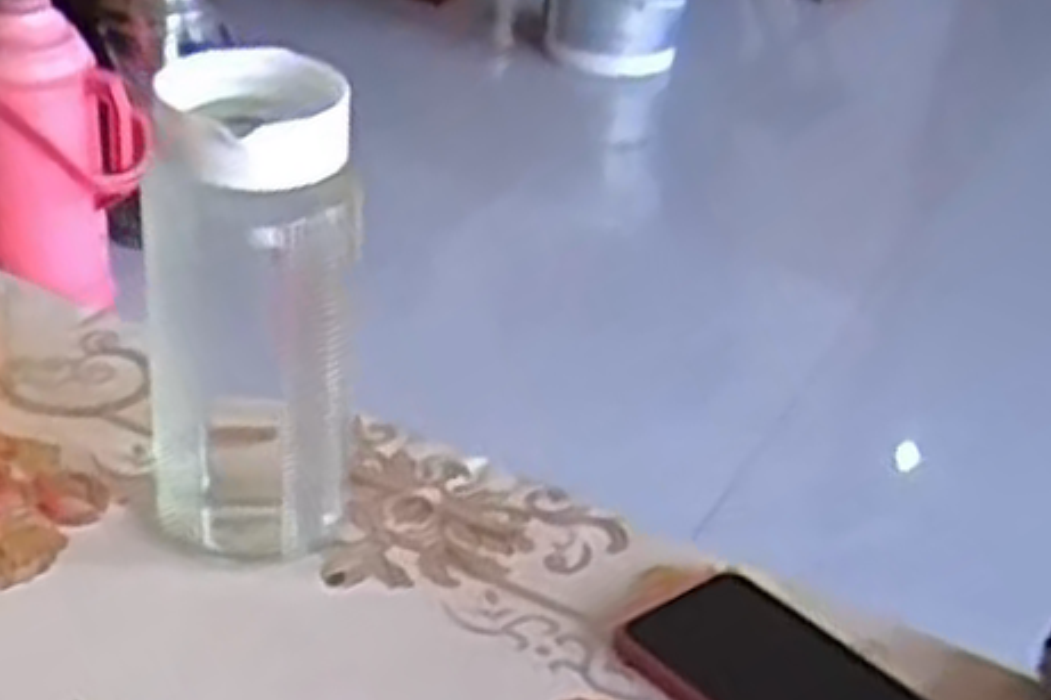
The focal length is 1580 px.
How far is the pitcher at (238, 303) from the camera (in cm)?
67.2
